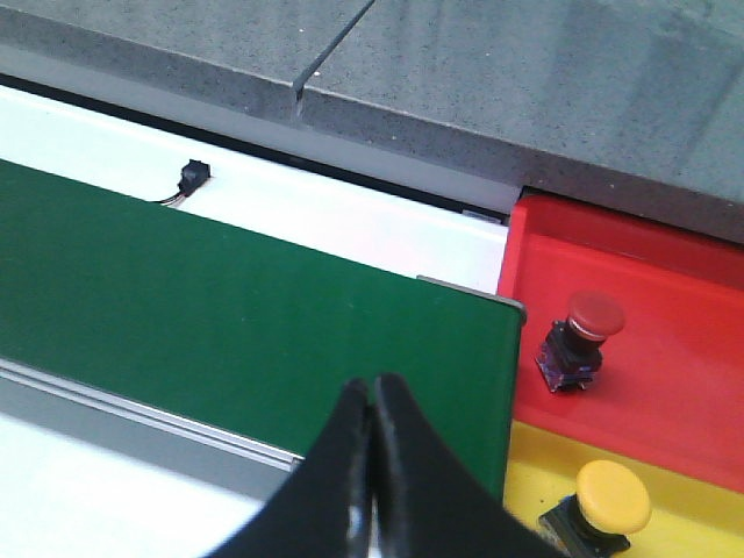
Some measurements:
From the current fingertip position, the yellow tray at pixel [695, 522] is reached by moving 20 cm right, 21 cm down and 19 cm forward.
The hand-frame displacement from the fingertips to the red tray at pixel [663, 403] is 22 cm right, 18 cm down and 27 cm forward.
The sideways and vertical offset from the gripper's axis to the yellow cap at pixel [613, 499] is 12 cm right and 14 cm down.
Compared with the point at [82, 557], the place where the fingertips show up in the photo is higher.
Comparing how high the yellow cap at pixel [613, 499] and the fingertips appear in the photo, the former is lower.
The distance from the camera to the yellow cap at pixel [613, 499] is 29 cm.
